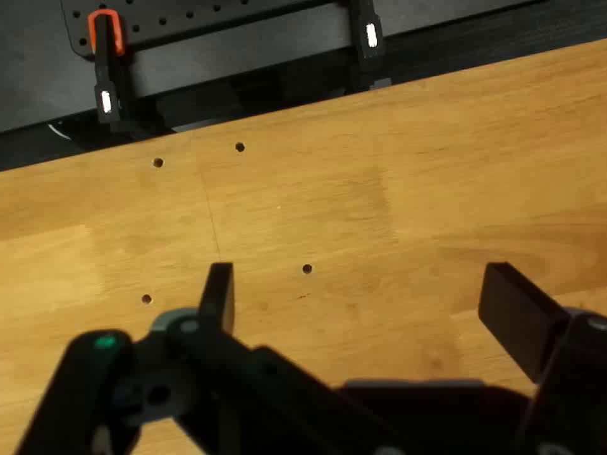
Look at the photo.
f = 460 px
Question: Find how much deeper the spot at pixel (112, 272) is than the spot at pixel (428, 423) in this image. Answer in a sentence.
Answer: My estimate is 36.3 centimeters.

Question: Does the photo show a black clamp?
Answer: yes

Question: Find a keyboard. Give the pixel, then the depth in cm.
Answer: I can't spot any keyboard.

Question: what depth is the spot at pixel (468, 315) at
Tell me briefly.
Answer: Depth: 44.2 centimeters.

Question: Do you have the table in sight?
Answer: yes

